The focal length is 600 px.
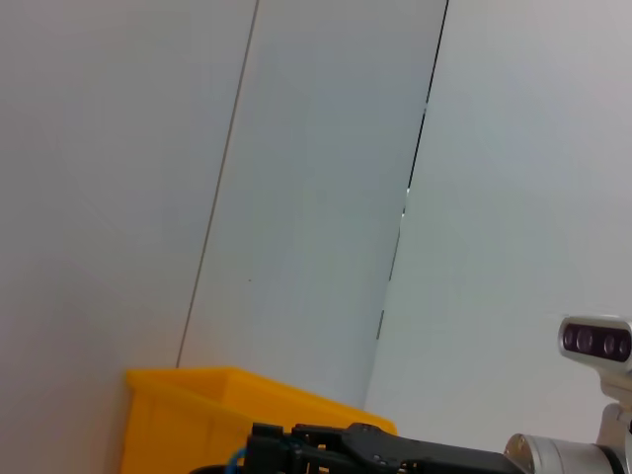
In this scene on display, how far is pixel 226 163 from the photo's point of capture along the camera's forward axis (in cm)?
56.4

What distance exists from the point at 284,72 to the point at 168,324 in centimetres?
27.9

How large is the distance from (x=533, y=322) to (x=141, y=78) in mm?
579

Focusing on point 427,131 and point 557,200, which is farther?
point 427,131

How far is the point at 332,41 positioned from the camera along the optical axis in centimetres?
68.3

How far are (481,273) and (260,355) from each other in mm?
351

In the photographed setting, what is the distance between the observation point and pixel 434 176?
893mm

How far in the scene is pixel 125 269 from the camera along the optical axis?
482 mm

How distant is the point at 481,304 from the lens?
0.828 meters

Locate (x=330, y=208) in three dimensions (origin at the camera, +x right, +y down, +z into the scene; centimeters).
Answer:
(2.6, -3.8, 73.2)

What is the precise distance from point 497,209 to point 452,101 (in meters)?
0.181

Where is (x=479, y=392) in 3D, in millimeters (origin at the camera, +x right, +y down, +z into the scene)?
(228, 206, 813)

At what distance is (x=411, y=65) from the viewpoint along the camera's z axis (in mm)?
857

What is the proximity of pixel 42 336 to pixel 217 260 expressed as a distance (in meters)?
0.182

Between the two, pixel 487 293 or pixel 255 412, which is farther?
pixel 487 293

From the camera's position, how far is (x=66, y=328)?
1.459 ft

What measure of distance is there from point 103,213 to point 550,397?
0.595 metres

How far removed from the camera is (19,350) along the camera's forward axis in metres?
0.416

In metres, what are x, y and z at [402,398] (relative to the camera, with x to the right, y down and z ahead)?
(0.134, 0.229, 0.868)

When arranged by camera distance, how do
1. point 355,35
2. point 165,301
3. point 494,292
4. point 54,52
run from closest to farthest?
point 54,52, point 165,301, point 355,35, point 494,292

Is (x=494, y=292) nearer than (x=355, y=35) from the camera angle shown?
No

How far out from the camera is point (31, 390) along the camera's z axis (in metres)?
0.428

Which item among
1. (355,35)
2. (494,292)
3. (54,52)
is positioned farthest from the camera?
(494,292)
